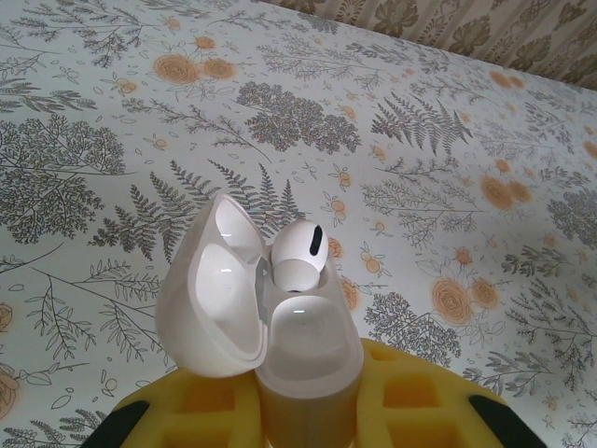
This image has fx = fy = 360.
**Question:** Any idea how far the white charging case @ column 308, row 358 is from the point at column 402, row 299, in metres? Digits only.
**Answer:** 0.243

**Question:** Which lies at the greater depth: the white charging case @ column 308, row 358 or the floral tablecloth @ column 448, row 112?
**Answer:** floral tablecloth

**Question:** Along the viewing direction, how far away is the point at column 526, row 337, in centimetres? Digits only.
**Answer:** 32.2

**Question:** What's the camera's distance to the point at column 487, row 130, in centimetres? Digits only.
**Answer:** 48.1

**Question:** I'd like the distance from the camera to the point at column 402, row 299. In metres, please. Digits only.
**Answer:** 0.297

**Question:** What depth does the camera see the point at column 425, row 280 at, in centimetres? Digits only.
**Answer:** 31.5

